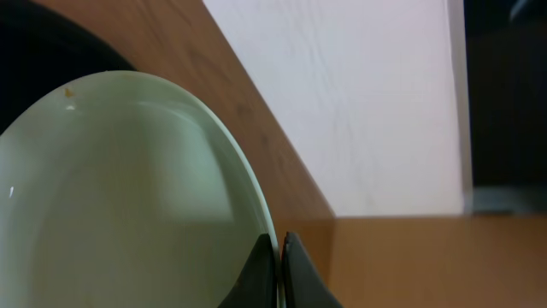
**Would a 3 cm advance of the TCP along its approach vector fall short of the plate @ column 128, row 188? (Y/N)**
Y

**how far left-right is the plate @ column 128, row 188 relative to the hand**
7.3 cm to the left

